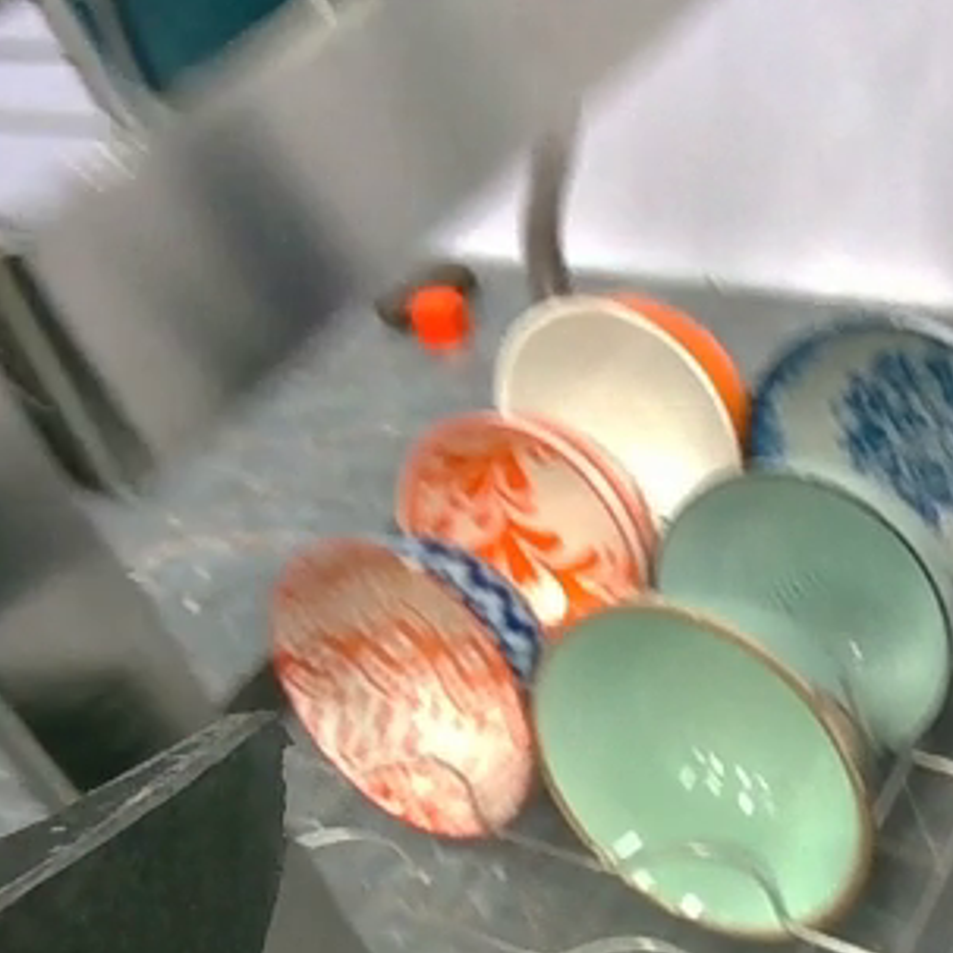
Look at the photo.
To get to the red-patterned bowl at [388, 658] in this view, which way must the blue-patterned bowl at [888, 407] slide, left or right?
=> left
If you use the pale green bowl at [702, 756] as a reference, is the red-patterned bowl at [388, 658] on the left or the right in the photo?
=> left
The blue-patterned bowl at [888, 407] stays where it is. Does the red-patterned bowl at [388, 658] need to move up or down in the image to get there?
=> up
Does the pale green bowl at [702, 756] measure narrower than 20 centimeters? Write 1 for yes and 0 for no.
=> 1
To reach the pale green bowl at [702, 756], which vertical direction in the picture must the blue-patterned bowl at [888, 407] travel?
=> down
